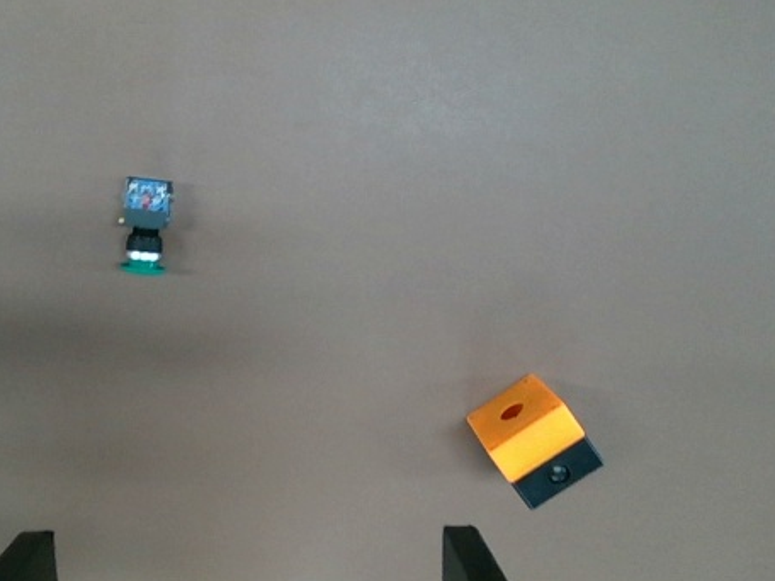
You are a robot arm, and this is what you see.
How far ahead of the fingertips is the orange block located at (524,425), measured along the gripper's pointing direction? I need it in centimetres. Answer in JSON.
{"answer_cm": 35.3}
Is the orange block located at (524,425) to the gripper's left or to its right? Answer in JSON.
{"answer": "right"}
